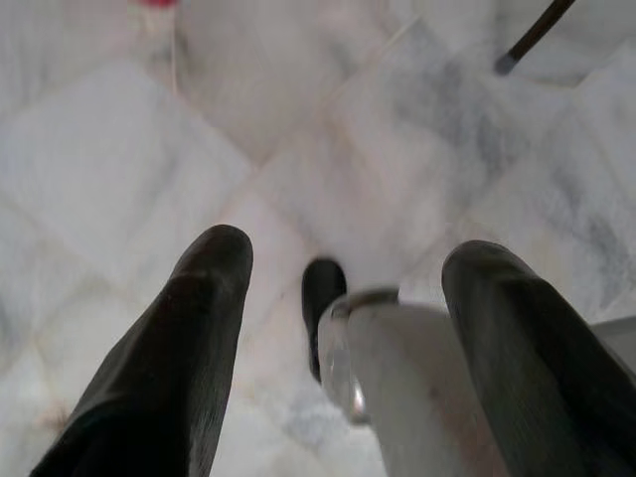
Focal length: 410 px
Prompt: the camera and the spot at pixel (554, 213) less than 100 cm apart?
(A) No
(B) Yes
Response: (B)

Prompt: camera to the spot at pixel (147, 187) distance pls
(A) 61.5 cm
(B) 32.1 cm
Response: (A)

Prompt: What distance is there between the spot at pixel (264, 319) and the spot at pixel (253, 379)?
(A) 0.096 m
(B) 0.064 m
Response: (A)

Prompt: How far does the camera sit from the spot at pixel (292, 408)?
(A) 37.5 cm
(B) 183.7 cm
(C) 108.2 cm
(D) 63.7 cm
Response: (D)

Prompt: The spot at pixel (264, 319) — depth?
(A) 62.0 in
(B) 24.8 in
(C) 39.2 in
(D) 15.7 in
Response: (B)

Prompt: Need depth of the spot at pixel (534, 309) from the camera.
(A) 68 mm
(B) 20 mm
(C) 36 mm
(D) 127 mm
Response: (A)

